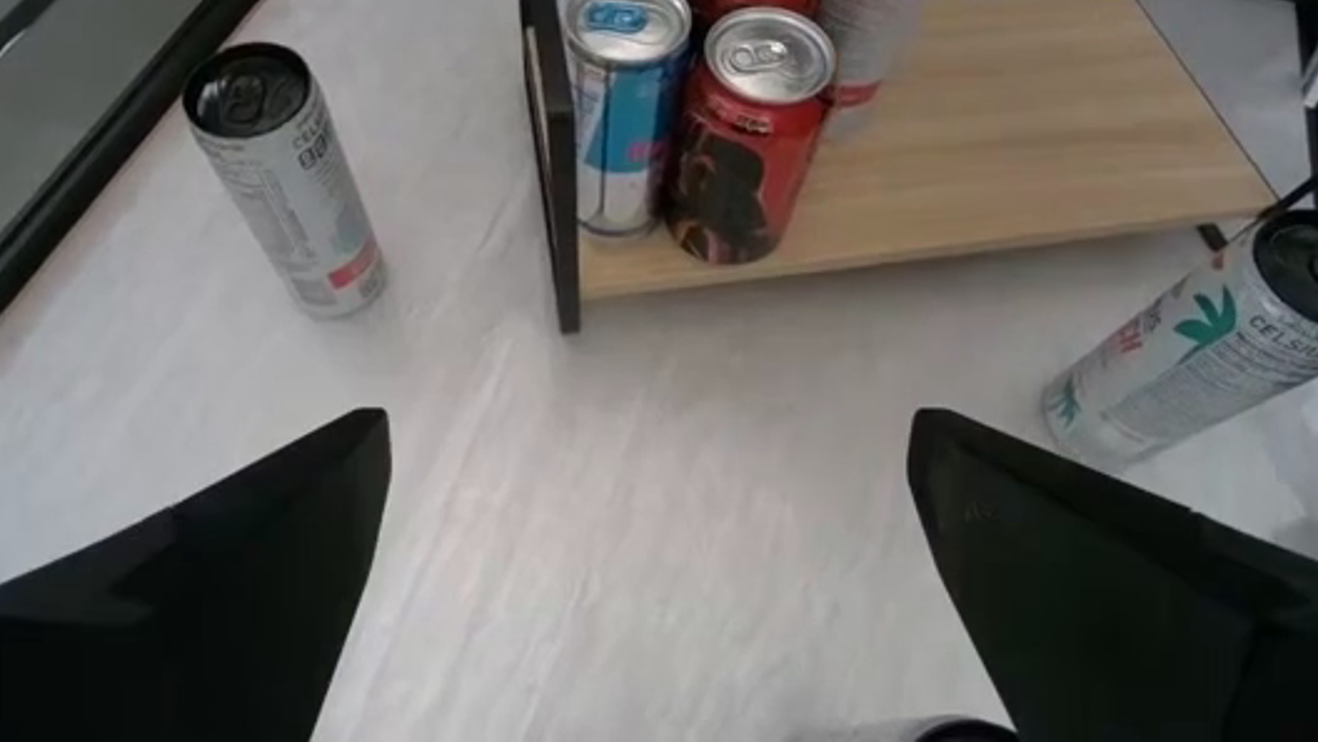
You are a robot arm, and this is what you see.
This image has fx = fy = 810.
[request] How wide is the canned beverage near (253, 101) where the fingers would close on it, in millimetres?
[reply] 52 mm.
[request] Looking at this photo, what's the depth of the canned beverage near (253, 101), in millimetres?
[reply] 336 mm.
